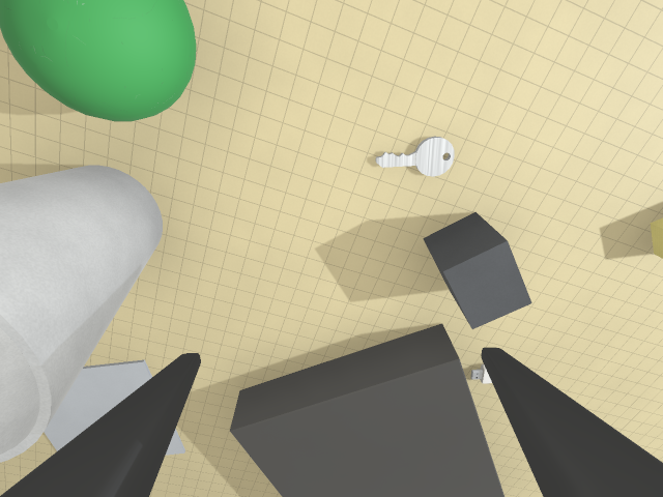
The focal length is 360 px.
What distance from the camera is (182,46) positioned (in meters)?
0.13

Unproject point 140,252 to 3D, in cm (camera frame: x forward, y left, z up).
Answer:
(16.8, 8.8, -0.2)

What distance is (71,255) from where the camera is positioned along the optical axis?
0.396 ft

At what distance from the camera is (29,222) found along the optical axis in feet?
0.38

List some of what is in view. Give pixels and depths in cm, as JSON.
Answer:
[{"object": "block", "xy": [478, 269], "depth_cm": 17.5}, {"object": "ball", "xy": [104, 52], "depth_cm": 11.3}, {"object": "key", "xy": [423, 157], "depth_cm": 18.6}, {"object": "box", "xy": [371, 425], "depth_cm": 22.8}, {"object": "cup", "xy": [63, 284], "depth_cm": 11.2}]

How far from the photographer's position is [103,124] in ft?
0.58

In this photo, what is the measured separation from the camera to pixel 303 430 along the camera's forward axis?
0.748 feet

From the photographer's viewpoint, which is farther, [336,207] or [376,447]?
[376,447]

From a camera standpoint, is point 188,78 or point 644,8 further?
point 644,8

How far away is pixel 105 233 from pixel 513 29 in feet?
0.64

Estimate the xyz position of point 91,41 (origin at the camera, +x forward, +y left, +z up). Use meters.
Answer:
(0.111, 0.073, 0.063)

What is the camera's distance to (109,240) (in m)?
0.14

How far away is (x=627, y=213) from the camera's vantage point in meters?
0.21

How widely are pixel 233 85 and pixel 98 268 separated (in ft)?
0.33

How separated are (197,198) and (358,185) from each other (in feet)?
0.28

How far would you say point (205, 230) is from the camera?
0.20 metres

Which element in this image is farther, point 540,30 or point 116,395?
point 116,395

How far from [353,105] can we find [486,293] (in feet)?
0.37
